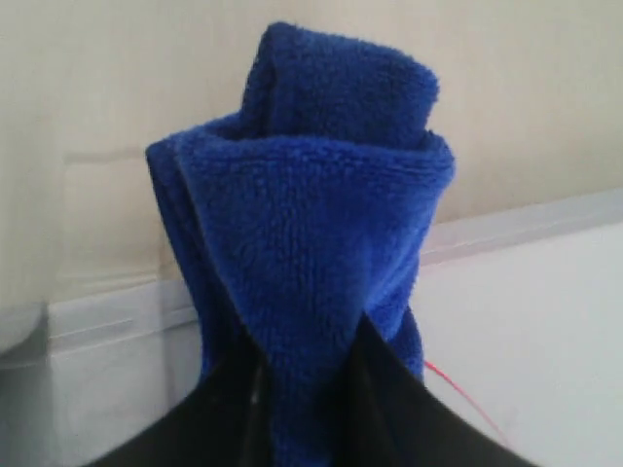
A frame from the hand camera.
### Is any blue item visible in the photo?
Yes, there is.

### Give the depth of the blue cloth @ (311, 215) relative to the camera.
around 0.085 m

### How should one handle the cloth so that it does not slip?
Pinch a thick fold firmly.

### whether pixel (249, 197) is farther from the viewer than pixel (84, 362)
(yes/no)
no

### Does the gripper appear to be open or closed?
Closed, pinching the fabric.

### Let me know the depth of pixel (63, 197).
around 0.161 m

